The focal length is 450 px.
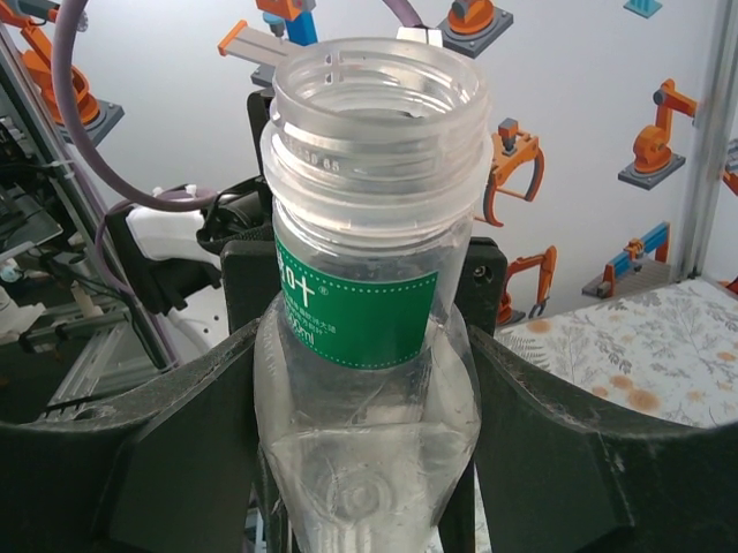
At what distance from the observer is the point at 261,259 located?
0.165m

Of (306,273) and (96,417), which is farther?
(306,273)

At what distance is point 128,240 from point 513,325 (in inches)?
25.84

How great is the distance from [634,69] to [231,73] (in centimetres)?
62.1

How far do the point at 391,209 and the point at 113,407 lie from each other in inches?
2.38

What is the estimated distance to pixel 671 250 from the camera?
900mm

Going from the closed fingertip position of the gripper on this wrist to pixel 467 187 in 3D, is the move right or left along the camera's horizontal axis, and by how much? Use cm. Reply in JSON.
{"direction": "right", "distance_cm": 2.0}

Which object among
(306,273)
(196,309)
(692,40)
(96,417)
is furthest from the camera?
(692,40)

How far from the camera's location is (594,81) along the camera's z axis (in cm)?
70.9

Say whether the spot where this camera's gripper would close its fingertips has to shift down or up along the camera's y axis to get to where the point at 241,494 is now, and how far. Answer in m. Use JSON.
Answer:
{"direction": "down", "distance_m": 0.037}

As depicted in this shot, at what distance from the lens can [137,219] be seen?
0.442m

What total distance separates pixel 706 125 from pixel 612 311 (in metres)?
0.351

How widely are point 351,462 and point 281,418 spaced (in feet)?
0.065

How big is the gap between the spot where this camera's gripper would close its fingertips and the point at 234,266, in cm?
5.4

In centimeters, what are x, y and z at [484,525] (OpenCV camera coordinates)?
(13.6, 30.1, 53.8)

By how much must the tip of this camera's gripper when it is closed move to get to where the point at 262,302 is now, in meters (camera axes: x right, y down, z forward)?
(-0.039, -0.009, 0.020)

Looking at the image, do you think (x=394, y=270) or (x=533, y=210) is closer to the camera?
(x=394, y=270)

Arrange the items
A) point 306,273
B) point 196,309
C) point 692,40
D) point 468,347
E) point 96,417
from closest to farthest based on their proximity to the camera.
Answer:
point 96,417 → point 306,273 → point 468,347 → point 196,309 → point 692,40

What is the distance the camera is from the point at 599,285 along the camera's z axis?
914 mm

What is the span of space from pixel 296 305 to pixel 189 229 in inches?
12.73

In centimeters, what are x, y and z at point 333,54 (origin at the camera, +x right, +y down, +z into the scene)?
(-0.8, -4.4, 9.1)

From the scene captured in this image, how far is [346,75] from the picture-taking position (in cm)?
9.2

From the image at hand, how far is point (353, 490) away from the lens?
4.38 inches

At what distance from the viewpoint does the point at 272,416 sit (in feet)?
0.364

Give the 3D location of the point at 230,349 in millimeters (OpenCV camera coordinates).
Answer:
(-36, 19, 115)

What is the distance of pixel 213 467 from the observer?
94 millimetres

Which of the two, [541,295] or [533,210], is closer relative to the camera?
[533,210]
